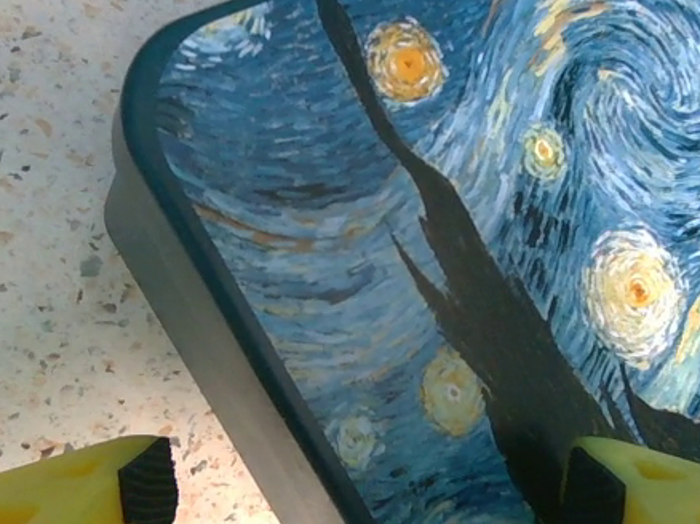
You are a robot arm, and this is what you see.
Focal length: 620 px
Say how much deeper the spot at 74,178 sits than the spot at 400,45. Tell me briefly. 0.048 meters behind.
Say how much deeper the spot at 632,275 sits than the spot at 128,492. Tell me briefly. 0.026 meters behind.
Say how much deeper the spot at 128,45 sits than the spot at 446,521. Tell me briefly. 0.062 meters behind.
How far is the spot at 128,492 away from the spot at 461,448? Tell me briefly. They're about 0.044 meters apart.
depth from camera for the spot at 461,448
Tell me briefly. 0.087 meters, roughly.
